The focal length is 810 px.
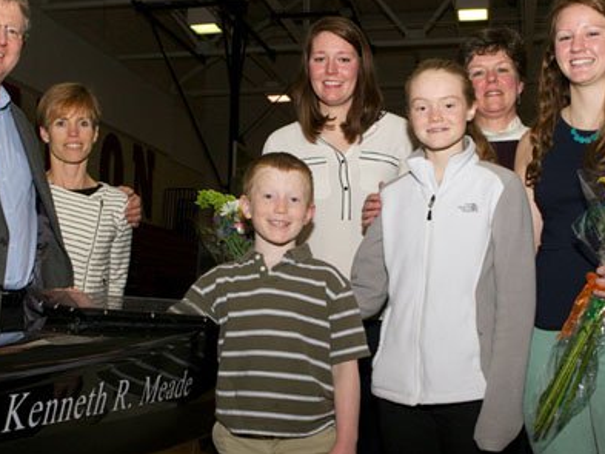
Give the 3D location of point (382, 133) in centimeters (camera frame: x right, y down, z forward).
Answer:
(21, -25, 214)

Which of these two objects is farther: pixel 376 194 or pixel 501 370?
pixel 376 194

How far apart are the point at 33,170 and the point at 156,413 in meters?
0.75

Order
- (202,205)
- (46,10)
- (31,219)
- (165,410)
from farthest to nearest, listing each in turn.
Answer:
1. (46,10)
2. (202,205)
3. (31,219)
4. (165,410)

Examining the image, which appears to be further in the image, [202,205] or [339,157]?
[202,205]

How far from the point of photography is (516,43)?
2407 millimetres

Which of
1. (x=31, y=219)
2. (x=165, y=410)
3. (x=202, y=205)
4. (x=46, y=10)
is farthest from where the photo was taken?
(x=46, y=10)

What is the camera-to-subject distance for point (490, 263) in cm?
165

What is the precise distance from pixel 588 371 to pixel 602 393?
5 cm

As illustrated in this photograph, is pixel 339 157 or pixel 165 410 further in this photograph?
pixel 339 157

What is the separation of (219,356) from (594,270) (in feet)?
2.56

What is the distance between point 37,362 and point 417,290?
0.79 metres

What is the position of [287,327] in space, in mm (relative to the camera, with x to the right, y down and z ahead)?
(-31, 202, 1626)

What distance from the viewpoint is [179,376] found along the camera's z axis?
59.6 inches

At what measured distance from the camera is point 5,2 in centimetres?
182

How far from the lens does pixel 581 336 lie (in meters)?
1.53

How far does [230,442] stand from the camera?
5.31 ft

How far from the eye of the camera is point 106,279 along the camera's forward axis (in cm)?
250

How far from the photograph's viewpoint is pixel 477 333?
1.63m

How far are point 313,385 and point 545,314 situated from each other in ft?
1.64

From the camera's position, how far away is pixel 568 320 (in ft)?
5.11

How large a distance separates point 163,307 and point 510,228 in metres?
0.76

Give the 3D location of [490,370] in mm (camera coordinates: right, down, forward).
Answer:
(369, 281, 1582)
